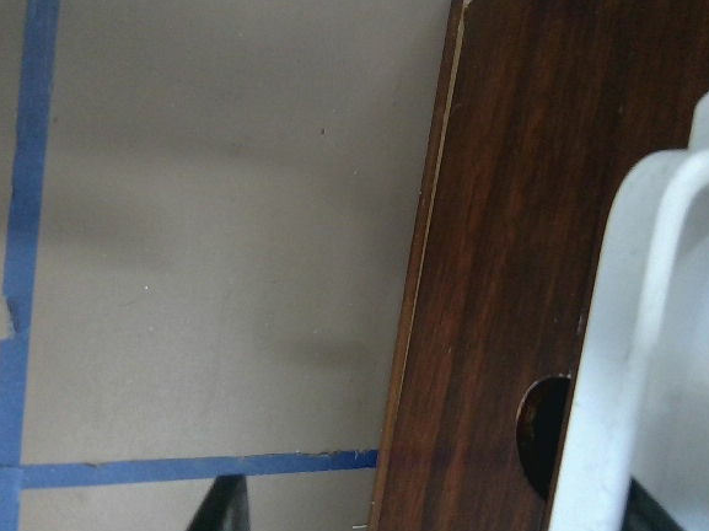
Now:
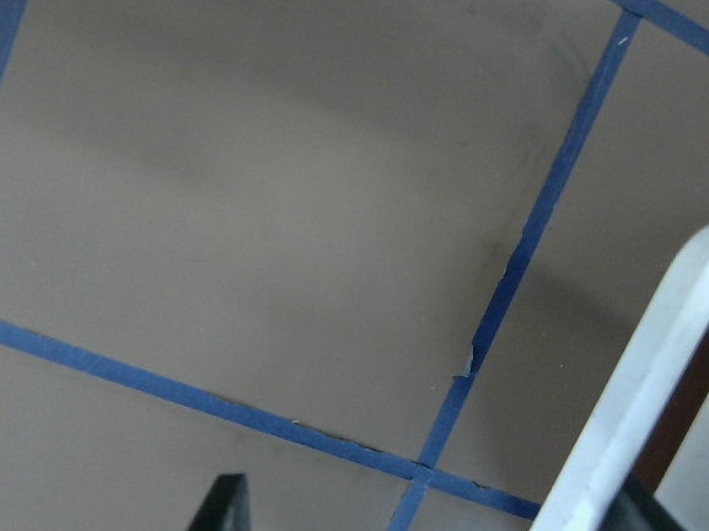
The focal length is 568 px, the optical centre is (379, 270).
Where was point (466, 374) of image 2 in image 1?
[10, 335]
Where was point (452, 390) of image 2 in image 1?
[1, 360]
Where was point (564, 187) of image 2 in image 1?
[53, 62]
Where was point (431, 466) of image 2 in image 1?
[16, 463]
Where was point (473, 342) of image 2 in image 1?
[4, 293]
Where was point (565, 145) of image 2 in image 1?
[32, 6]
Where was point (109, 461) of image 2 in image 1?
out of view
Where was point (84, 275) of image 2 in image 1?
out of view
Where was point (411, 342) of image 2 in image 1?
out of view
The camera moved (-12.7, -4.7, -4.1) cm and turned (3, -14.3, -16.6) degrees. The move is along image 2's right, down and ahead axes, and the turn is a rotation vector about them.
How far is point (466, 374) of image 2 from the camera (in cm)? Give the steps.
Match in image 1: (10, 335)
Lens distortion: small
Corrected for the turn = (10, 335) rotated by (-3, 14.3, 16.6) degrees = (178, 279)
Shift in x = 178 - 466 = -288 px
Pixels from centre = 178 - 379 = -201 px
Depth = (focal length * move right - pixels from centre * move ahead) / shift = (568 * (-12.7) - (-201) * (-4.1)) / (-288) = (-7213.6 - 824.1) / (-288) = -8037.7 / (-288) = 27.9 cm
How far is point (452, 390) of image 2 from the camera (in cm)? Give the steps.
Match in image 1: (1, 360)
Lens distortion: small
Corrected for the turn = (1, 360) rotated by (-3, 14.3, 16.6) degrees = (165, 297)
Shift in x = 165 - 452 = -287 px
Pixels from centre = 165 - 379 = -214 px
Depth = (focal length * move right - pixels from centre * move ahead) / shift = (568 * (-12.7) - (-214) * (-4.1)) / (-287) = (-7213.6 - 877.4) / (-287) = -8091 / (-287) = 28.2 cm
